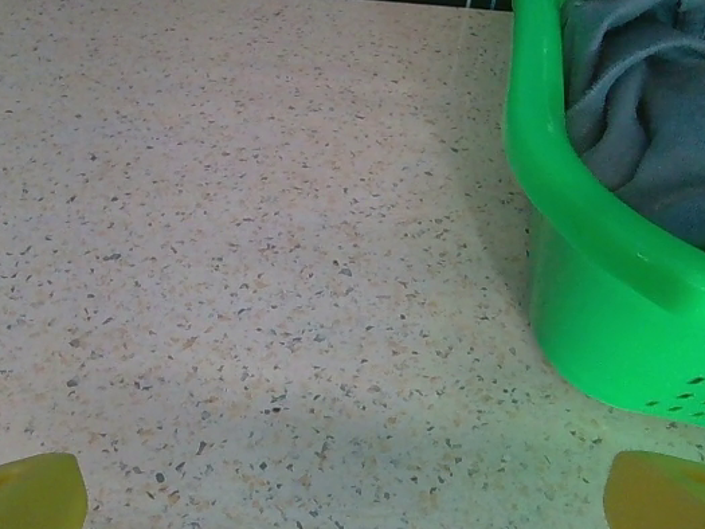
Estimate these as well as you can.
Report the depth value at the spot at pixel (32, 293). 208 millimetres.
Okay, how far behind the spot at pixel (345, 245) does the spot at pixel (443, 3) sit? 177 millimetres.
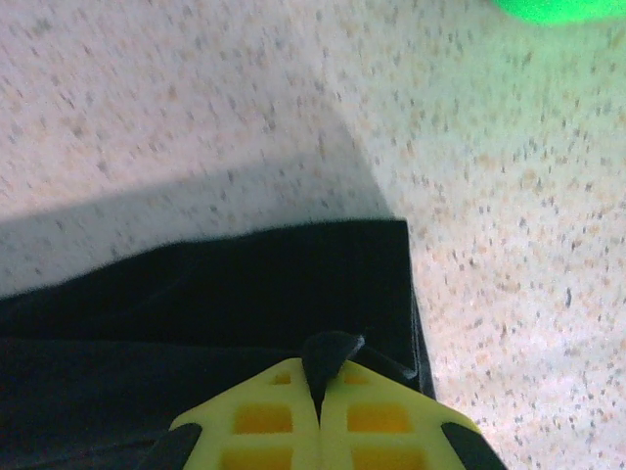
Report the depth value at the spot at pixel (24, 73). 158 millimetres.
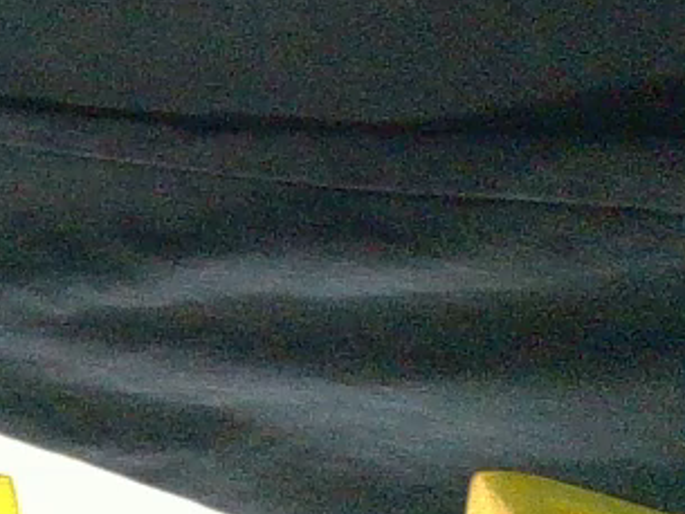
Report the depth value at the spot at pixel (129, 173). 224 millimetres.
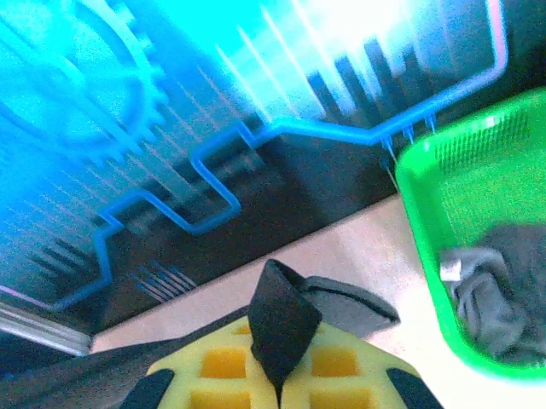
Report the depth value at the spot at pixel (442, 276). 386 millimetres.
